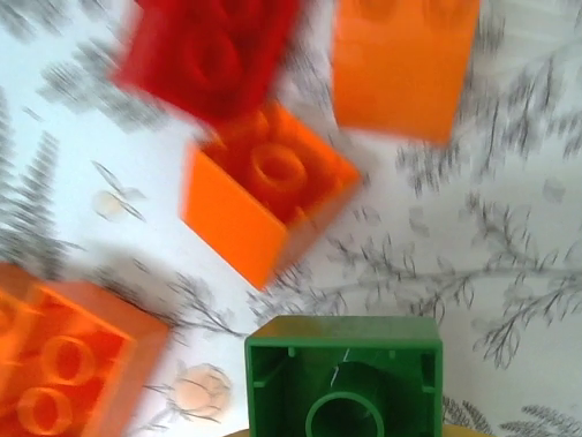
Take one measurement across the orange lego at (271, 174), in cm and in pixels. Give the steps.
True span: about 4.1 cm
Opposite edges: (208, 244), (311, 132)
Span in the image = sqrt((311 - 208)^2 + (244 - 132)^2) = 152 px
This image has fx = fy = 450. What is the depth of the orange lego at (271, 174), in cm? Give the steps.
Depth = focal length * true span / span in the image = 450 * 4.1 / 152 = 12.1 cm
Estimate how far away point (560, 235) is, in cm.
12.2
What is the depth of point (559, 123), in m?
0.122
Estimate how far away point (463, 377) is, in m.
0.127
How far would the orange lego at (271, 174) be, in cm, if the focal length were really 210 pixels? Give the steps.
Depth = focal length * true span / span in the image = 210 * 4.1 / 152 = 5.7 cm
